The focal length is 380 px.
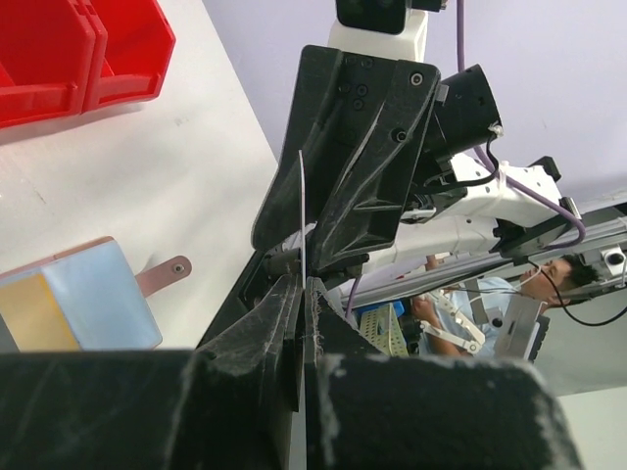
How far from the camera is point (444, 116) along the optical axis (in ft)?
0.84

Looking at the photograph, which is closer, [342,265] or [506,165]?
[506,165]

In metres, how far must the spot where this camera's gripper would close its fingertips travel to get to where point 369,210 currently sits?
0.07

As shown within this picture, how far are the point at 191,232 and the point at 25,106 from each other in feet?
0.69

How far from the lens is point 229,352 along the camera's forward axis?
0.07 meters

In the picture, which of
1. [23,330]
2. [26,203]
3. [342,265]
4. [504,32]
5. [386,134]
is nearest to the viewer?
[386,134]

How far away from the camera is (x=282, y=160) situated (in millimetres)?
186

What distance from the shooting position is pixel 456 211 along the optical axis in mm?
371

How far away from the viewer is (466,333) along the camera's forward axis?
1.50m

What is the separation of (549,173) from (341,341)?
17.67 inches

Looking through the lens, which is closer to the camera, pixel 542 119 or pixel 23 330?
pixel 23 330

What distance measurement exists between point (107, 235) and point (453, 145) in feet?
0.94

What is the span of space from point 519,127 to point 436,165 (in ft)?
1.71

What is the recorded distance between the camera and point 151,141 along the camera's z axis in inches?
16.45

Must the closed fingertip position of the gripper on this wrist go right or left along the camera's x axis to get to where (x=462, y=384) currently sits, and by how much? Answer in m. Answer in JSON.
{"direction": "right", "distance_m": 0.017}

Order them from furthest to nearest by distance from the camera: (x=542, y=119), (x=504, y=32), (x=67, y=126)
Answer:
(x=542, y=119) → (x=504, y=32) → (x=67, y=126)

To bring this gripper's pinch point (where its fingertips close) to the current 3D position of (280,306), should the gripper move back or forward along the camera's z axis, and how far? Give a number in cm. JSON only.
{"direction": "back", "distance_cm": 4.5}

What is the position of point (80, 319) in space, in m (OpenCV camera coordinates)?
(-0.169, 0.061, 0.274)

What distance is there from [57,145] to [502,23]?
0.69 m

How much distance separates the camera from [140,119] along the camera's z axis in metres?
0.41

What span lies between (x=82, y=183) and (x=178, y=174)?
0.14 m

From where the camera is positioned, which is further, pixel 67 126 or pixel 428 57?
pixel 428 57

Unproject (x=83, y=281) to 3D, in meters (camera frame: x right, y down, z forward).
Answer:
(-0.174, 0.035, 0.285)

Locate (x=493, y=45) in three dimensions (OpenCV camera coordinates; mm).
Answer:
(309, -329, 663)

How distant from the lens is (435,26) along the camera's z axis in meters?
0.67

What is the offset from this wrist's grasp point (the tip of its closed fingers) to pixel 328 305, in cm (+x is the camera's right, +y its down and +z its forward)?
(0.8, 0.3, -4.2)

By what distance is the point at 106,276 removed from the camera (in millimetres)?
305
